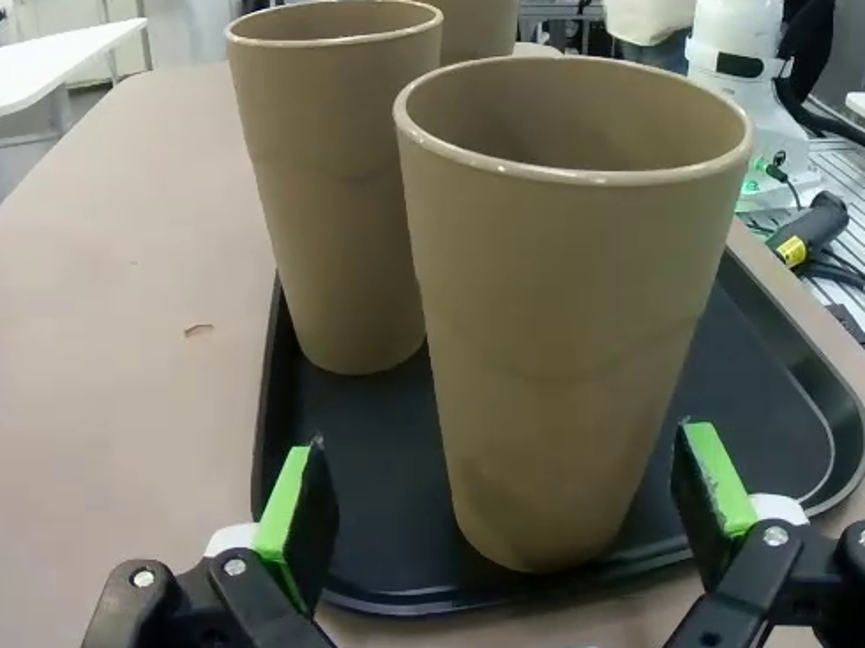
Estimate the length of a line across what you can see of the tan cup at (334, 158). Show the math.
Actual size ≈ 16.9 cm
Endpoints: (334, 2), (334, 371)
Apparent size = 371 − 2 = 369 px
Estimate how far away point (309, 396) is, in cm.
27.7
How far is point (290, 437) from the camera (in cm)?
25.4
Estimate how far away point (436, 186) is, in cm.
12.8
